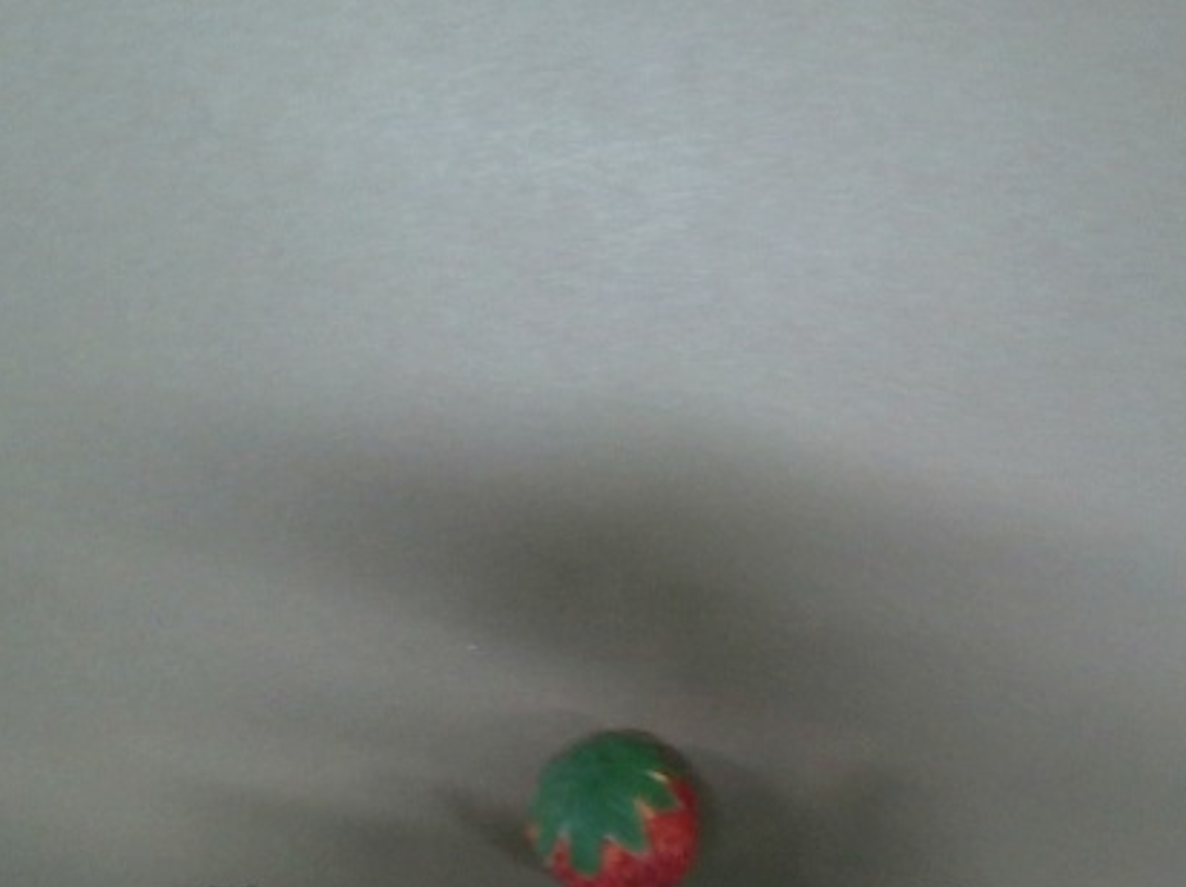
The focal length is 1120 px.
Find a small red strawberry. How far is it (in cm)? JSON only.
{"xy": [613, 831], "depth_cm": 20.3}
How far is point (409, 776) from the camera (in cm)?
22.5
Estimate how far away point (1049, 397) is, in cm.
21.4
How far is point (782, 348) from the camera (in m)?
0.213
